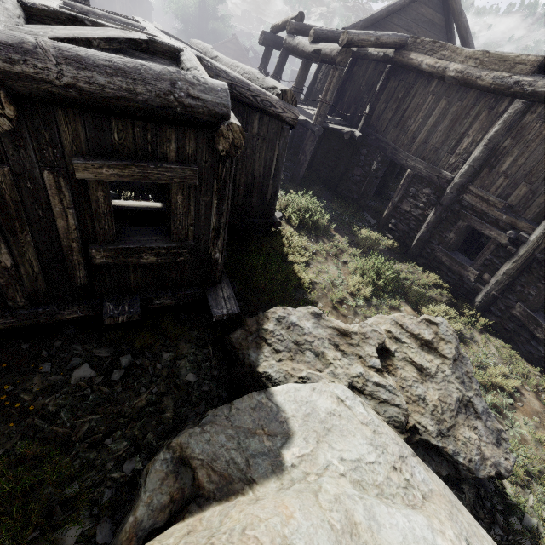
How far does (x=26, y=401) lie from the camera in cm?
337

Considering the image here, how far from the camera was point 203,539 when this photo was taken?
1710 millimetres

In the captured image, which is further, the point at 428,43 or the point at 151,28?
the point at 428,43

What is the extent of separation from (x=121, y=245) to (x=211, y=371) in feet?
7.53

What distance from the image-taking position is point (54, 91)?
2.52 m

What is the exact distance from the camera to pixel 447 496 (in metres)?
2.72

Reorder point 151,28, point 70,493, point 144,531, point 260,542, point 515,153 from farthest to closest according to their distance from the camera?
point 151,28, point 515,153, point 70,493, point 144,531, point 260,542

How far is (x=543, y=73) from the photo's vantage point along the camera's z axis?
6609 mm

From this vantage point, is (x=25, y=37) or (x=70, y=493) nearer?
(x=25, y=37)

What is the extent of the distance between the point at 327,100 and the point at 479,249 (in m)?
8.02

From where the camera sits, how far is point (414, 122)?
902 cm

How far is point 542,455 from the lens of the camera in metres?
4.71

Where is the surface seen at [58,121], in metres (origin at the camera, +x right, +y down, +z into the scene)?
(-2.14, -1.51, 2.72)

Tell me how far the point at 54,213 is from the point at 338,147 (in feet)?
38.3

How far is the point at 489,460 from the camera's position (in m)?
3.59

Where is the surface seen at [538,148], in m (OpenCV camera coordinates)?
(6.19, -2.88, 6.34)

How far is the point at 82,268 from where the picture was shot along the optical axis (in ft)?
11.9

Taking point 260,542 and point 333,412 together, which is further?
point 333,412

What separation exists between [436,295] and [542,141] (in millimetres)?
4256

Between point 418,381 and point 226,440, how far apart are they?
2799 mm

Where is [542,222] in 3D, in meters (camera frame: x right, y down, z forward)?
(6.22, -1.15, 6.27)

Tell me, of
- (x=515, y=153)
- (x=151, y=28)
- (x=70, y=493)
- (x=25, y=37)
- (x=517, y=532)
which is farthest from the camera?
(x=151, y=28)

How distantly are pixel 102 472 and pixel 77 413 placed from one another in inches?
32.0
